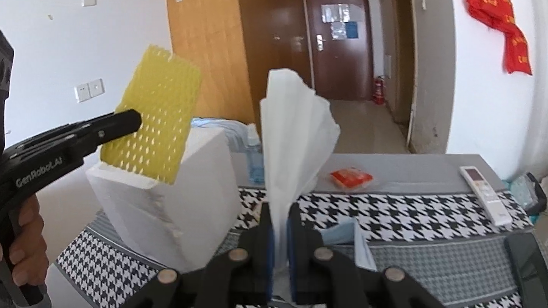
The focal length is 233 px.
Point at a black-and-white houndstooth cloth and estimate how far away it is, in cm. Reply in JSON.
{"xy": [411, 214], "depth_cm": 34.0}
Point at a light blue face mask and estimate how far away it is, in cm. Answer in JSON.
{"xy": [339, 229], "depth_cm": 29.8}
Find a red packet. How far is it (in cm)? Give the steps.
Pixel: (351, 178)
Edges: (330, 178), (373, 178)
Size in pixels = 373 - 330 = 43 px
Actual size: about 8.4 cm
Depth = focal length * actual size / size in pixels = 233 * 8.4 / 43 = 45.5 cm
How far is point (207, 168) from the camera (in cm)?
30.8
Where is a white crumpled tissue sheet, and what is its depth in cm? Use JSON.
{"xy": [294, 138], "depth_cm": 12.5}
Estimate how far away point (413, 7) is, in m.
1.461
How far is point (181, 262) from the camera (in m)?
0.266
